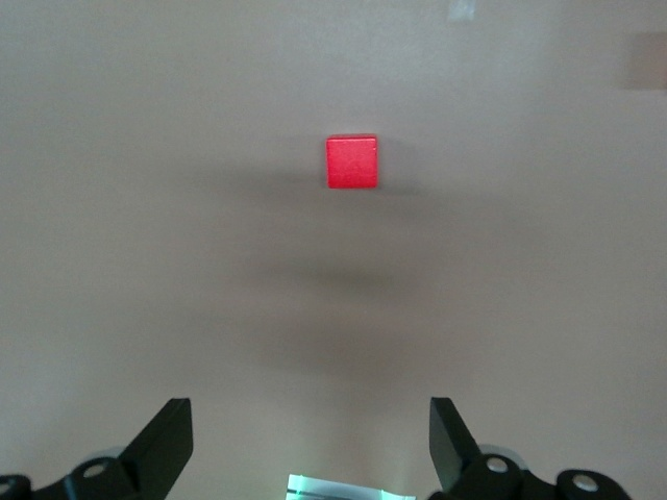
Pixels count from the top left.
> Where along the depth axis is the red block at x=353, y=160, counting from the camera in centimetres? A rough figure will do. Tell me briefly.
Somewhere near 39 cm.
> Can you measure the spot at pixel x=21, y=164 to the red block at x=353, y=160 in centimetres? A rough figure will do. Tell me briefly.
Close to 39 cm.
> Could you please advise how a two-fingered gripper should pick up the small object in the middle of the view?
Grip two opposite sides gently
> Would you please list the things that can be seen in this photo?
There is a red block on a greyish surface, two black gripper fingers, and a pale bluish-green item at the bottom edge.
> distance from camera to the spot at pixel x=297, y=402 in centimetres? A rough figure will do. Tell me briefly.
Approximately 56 cm.
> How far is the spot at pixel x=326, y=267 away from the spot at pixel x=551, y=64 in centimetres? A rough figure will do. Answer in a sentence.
I get 31 cm.
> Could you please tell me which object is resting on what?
The red block on the greyish surface
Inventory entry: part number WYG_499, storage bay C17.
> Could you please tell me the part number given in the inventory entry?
WYG_499
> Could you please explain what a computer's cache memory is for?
It keeps frequently used data close to the processor so that it can be reached more quickly.
